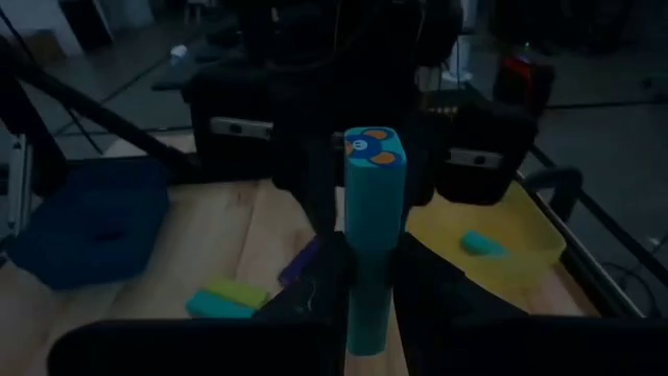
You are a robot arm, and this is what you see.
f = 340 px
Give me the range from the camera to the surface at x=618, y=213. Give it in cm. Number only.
163.0
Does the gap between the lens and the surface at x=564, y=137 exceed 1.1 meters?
yes
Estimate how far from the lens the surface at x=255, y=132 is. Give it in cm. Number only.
18.5
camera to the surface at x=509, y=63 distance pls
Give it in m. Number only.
2.461
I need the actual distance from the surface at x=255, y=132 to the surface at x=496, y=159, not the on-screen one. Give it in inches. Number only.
5.3
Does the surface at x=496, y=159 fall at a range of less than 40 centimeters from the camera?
yes
